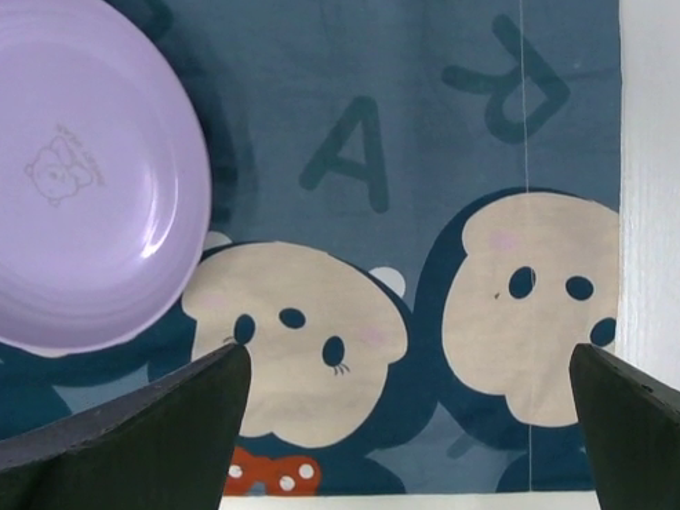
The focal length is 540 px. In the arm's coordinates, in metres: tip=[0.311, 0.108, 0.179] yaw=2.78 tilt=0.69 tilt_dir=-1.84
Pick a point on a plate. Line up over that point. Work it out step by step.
Plate: at (77, 163)
Spot straight below the gripper: (433, 260)
Offset right in the picture ~ -0.203 m
Offset up in the picture ~ 0.054 m
Picture right, in the arm's axes = (cos(yaw), sin(yaw)) = (cos(2.78), sin(2.78)) = (-0.935, 0.354)
Picture up, in the arm's axes = (-sin(yaw), cos(yaw)) = (-0.354, -0.935)
Move = offset right * picture right + offset up * picture up = -0.203 * (-0.935, 0.354) + 0.054 * (-0.354, -0.935) = (0.171, -0.122) m
Goal = tip + move = (0.311, 0.108) + (0.171, -0.122) = (0.482, -0.014) m
Distance to move = sqrt(0.171**2 + (-0.122)**2) = 0.210 m
Lined up already (within 0.02 m)? 0.210 >= 0.02, so no
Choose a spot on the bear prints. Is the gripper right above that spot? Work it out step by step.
Bear prints: at (408, 356)
Spot straight below the gripper: (433, 260)
Offset right in the picture ~ -0.014 m
Offset up in the picture ~ -0.059 m
Picture right, in the arm's axes = (cos(yaw), sin(yaw)) = (cos(2.78), sin(2.78)) = (-0.935, 0.354)
Picture up, in the arm's axes = (-sin(yaw), cos(yaw)) = (-0.354, -0.935)
Move = offset right * picture right + offset up * picture up = -0.014 * (-0.935, 0.354) + (-0.059) * (-0.354, -0.935) = (0.034, 0.050) m
Goal = tip + move = (0.311, 0.108) + (0.034, 0.050) = (0.345, 0.158) m
Distance to move = sqrt(0.034**2 + 0.050**2) = 0.060 m
Lined up (within 0.02 m)? 0.060 >= 0.02, so no
